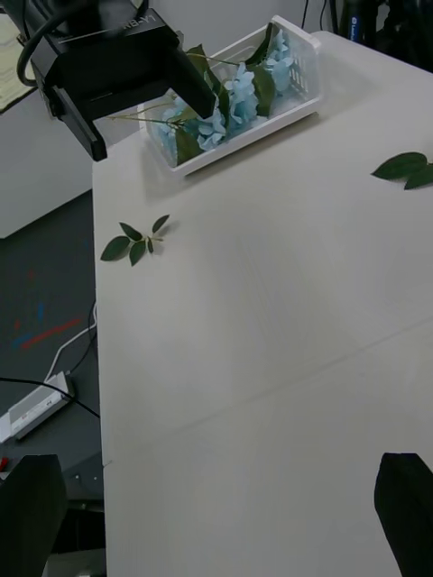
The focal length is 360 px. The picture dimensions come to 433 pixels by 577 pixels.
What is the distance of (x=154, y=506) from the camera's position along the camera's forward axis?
38.6 cm

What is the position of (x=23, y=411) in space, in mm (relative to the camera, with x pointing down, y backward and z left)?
(537, -1545, 830)

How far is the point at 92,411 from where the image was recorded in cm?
147.1

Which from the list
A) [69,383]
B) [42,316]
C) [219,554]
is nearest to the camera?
[219,554]

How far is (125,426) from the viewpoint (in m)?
0.46

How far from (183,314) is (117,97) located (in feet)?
1.03

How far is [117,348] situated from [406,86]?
69.7 cm

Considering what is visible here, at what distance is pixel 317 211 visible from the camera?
0.55 meters

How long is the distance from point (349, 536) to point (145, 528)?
8.17 inches

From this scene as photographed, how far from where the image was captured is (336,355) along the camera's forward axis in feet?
1.33

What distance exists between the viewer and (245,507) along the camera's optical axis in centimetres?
35.1

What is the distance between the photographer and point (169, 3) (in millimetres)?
1955

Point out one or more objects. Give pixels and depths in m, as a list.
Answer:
- blue flowers [235,99]: 0.726 m
- leaf sprig [133,243]: 0.691 m

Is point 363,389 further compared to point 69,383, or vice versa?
point 69,383

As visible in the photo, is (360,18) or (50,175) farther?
(50,175)

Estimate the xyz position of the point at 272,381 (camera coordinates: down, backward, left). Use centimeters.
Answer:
(10.8, -41.7, -7.2)

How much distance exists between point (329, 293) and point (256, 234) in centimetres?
16.9

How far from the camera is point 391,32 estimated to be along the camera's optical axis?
92.1 cm
